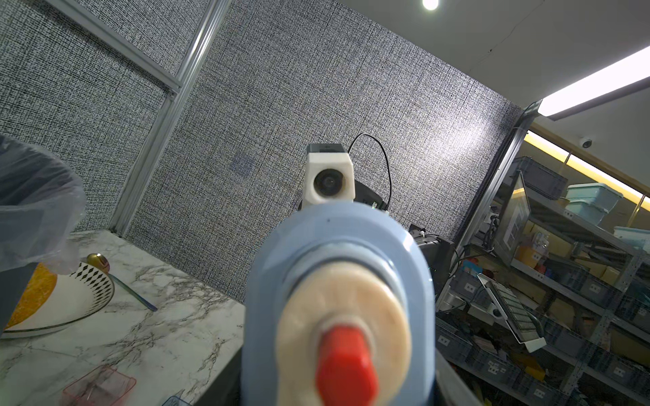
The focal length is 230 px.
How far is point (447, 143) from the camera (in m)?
0.714
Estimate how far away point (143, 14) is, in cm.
54.1
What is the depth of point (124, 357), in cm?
37.6
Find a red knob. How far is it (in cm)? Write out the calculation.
Position in the image: (346, 375)
Edge pixels: (317, 365), (373, 365)
Size in pixels = 373 - 317 = 56 px
True size ≈ 1.1 cm
Depth = focal length × true size / size in pixels = 230 × 1.1 / 56 = 4.5 cm
